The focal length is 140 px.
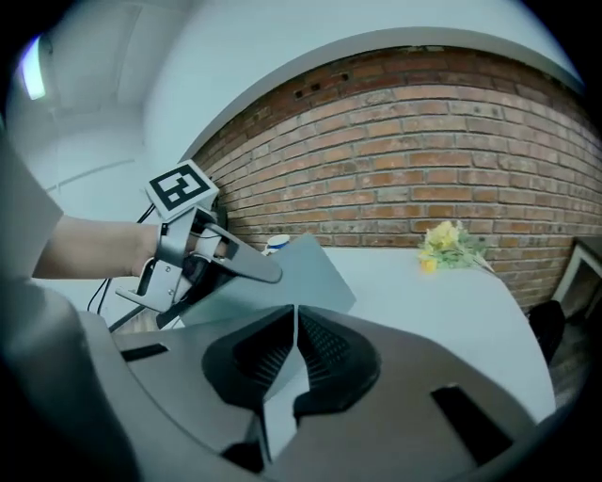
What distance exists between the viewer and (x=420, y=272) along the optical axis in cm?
28.7

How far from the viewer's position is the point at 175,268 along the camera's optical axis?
114 millimetres

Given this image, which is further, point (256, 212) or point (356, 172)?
point (256, 212)

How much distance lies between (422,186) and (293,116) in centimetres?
56.4

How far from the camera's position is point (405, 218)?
44.8 centimetres

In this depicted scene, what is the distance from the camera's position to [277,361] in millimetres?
79

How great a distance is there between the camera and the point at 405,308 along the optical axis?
22.0 cm

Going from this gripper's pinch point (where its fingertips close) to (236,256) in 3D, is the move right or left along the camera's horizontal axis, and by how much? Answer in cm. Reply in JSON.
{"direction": "left", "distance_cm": 5.9}

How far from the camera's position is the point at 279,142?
569 mm

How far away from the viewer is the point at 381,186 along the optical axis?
0.452 meters

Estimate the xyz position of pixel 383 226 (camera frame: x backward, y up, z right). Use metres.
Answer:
(-0.501, 0.043, 0.325)

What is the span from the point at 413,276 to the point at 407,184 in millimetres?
314

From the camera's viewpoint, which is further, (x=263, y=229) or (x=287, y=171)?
(x=263, y=229)

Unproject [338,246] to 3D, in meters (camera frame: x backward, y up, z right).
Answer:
(-0.632, -0.039, 0.178)

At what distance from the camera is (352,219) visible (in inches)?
21.87

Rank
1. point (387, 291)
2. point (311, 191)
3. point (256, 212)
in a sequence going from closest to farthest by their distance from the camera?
point (387, 291) → point (311, 191) → point (256, 212)

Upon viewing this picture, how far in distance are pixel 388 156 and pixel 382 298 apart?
44.7 cm

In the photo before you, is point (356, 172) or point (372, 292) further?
point (356, 172)

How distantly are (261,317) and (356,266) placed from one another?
0.354m

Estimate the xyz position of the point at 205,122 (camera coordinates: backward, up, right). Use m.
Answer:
(-0.559, 0.617, -0.503)

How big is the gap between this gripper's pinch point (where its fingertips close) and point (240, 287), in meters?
0.072

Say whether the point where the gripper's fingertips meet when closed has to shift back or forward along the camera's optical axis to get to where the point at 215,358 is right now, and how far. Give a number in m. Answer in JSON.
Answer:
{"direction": "back", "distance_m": 0.066}

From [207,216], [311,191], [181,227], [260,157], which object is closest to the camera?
[181,227]

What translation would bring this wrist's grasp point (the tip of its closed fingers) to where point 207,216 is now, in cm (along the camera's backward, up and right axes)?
(-2.8, 7.6, -9.0)

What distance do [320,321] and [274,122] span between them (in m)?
0.744

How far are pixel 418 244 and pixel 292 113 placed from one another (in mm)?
733

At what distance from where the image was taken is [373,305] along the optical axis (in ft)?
0.827
